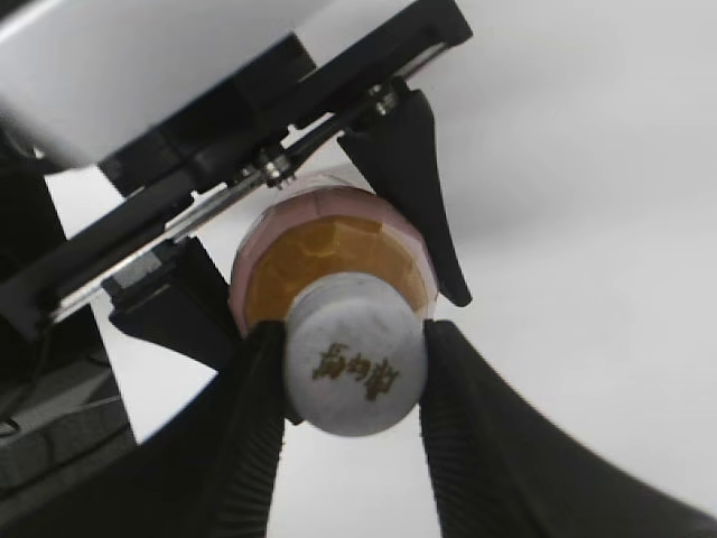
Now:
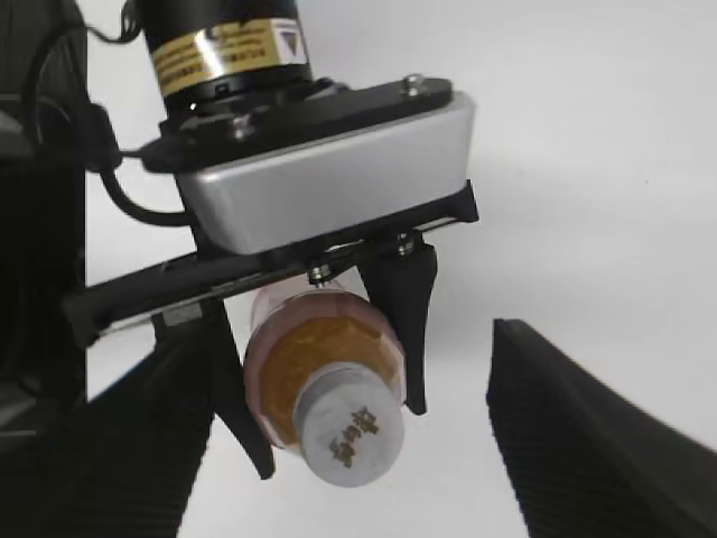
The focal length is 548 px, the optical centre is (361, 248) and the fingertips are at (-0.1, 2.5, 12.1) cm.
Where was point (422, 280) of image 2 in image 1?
[418, 138]
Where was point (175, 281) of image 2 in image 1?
[109, 231]
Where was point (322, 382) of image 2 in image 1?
[306, 303]
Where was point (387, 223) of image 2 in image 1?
[347, 78]
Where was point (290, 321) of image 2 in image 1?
[265, 239]
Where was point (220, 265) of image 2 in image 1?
[154, 193]
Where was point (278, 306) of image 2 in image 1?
[254, 227]
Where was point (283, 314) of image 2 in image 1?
[258, 234]
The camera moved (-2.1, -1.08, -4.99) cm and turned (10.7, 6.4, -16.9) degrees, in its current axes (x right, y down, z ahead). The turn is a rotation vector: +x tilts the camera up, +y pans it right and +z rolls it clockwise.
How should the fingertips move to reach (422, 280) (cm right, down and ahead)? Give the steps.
Match in image 1: (418, 138)
Lens distortion: small
With the camera's turn undone = (418, 138) rotated by (-10.7, -6.4, 16.9) degrees = (371, 253)
Parallax in x = 371 - 422 = -51 px
Pixels from centre = 371 - 361 = 10 px
Depth = (focal length · move right - pixels from centre · move ahead) / parallax = (548 · (-2.1) - 10 · (-4.99)) / (-51) = (-1150.8 - (-49.9)) / (-51) = -1100.9 / (-51) = 21.6 cm
Right of the camera = (x - centre x) · depth / focal length = (422 - 361) · 21.6 / 548 = 2.4 cm
Down from the camera = (y - centre y) · depth / focal length = (280 - 248) · 21.6 / 548 = 1.3 cm
From the fingertips = (right, down, depth) - fingertips = (2.4, 1.3, 21.6) - (-0.1, 2.5, 12.1) = (2.5, -1.2, 9.5) cm
Would closing now pinch that exact spot? no
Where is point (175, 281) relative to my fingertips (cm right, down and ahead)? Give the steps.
Match in image 1: (109, 231)
Lens distortion: small
With the camera's turn undone = (109, 231) rotated by (-10.7, -6.4, 16.9) degrees = (33, 248)
Parallax in x = 33 - 175 = -142 px
Pixels from centre = 33 - 361 = -328 px
Depth = (focal length · move right - pixels from centre · move ahead) / parallax = (548 · (-2.1) - (-328) · (-4.99)) / (-142) = (-1150.8 - 1636.72) / (-142) = -2787.52 / (-142) = 19.6 cm
Right of the camera = (x - centre x) · depth / focal length = (175 - 361) · 19.6 / 548 = -6.7 cm
Down from the camera = (y - centre y) · depth / focal length = (281 - 248) · 19.6 / 548 = 1.2 cm
From the fingertips = (right, down, depth) - fingertips = (-6.7, 1.2, 19.6) - (-0.1, 2.5, 12.1) = (-6.6, -1.3, 7.5) cm
Would closing now pinch that exact spot? no
